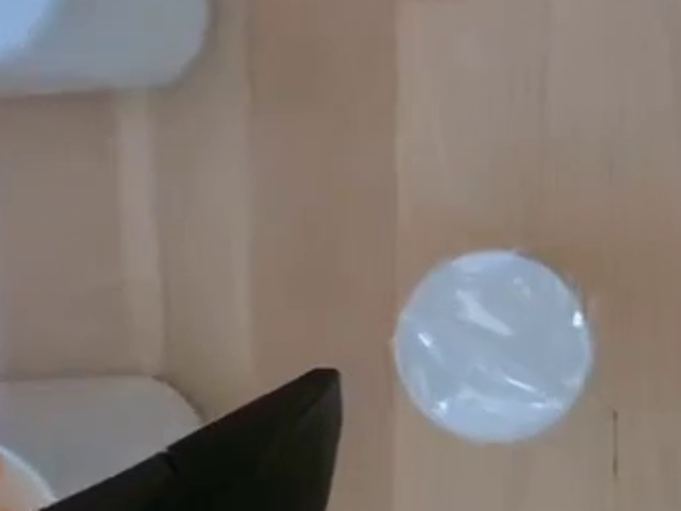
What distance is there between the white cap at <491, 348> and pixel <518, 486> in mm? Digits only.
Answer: 89
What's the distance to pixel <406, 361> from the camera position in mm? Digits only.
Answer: 157
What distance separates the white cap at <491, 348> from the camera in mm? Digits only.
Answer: 151
